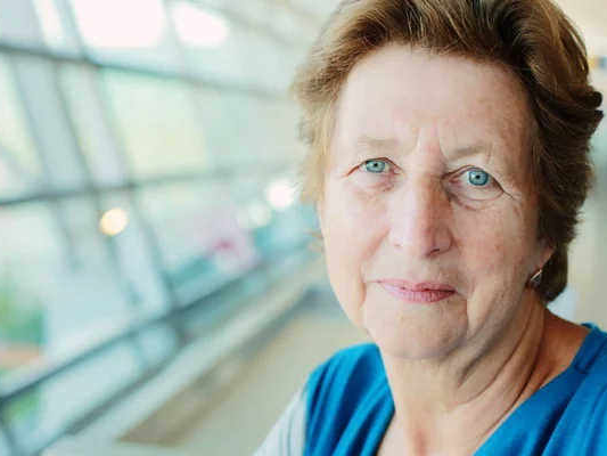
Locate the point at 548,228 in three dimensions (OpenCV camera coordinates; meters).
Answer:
(0.43, 0.00, 1.20)

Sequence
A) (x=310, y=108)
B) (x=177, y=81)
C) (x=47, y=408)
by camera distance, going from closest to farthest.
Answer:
(x=310, y=108) → (x=47, y=408) → (x=177, y=81)

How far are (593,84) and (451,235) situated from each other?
421mm

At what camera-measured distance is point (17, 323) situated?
519 cm

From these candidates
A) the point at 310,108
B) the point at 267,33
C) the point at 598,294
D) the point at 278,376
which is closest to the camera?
the point at 310,108

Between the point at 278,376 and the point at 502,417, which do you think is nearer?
the point at 502,417

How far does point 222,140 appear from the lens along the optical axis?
27.5 ft

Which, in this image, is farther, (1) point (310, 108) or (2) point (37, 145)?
(2) point (37, 145)

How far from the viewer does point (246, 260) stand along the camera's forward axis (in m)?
7.84

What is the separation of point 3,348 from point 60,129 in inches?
66.7

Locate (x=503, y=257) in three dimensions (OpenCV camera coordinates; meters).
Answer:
(0.32, 0.05, 1.09)

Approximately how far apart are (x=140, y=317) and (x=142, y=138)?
1787 mm

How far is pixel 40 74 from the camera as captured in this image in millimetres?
4929

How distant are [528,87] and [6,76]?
14.7ft

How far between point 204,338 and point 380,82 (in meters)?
4.61

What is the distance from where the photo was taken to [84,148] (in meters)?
5.41

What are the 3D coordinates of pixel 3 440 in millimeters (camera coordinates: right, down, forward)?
(-1705, 1209, 3820)

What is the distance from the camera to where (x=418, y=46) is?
1.08 meters

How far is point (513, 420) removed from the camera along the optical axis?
1115mm

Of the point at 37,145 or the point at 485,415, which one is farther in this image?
the point at 37,145

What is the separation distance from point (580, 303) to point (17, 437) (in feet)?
11.0

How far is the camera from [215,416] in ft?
9.38

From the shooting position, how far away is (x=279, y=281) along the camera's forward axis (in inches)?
273
